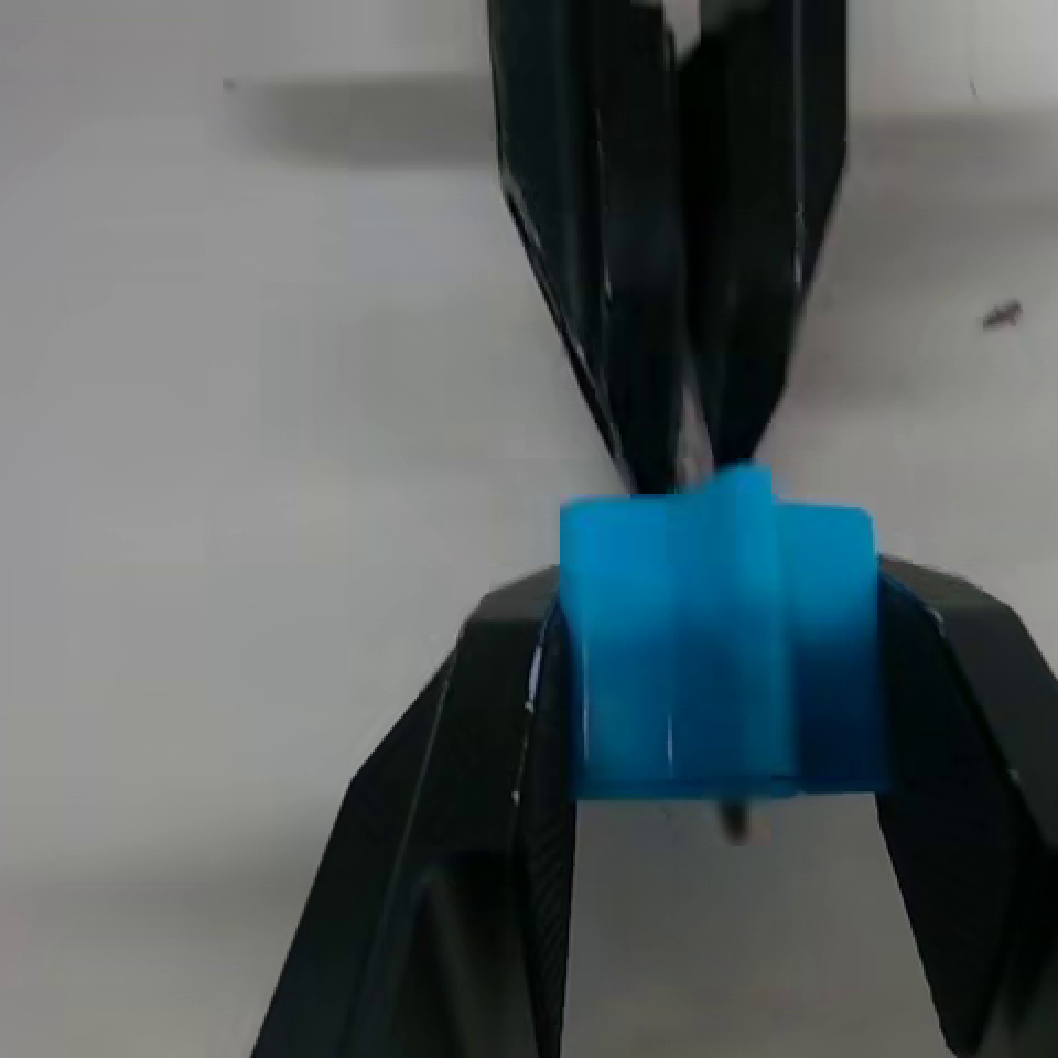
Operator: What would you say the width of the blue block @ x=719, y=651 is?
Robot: Roughly 1.1 inches
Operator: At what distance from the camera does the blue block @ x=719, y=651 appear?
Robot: Roughly 3.0 inches
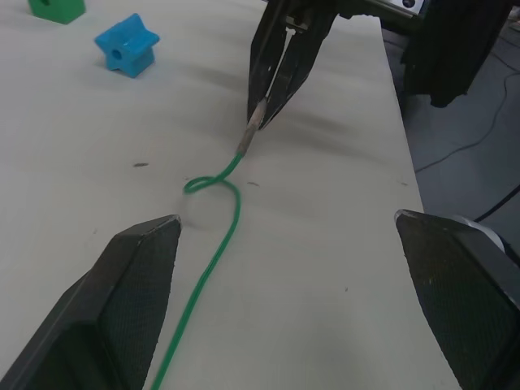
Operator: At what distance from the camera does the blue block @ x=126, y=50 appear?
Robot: Roughly 8.0 inches
